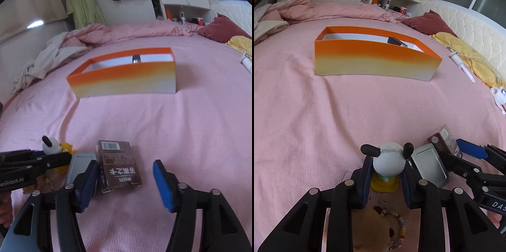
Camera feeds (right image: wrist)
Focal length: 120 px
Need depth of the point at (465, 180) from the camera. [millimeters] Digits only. 125
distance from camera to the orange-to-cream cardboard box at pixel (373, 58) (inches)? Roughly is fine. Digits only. 7
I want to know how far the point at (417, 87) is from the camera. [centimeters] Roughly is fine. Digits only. 21
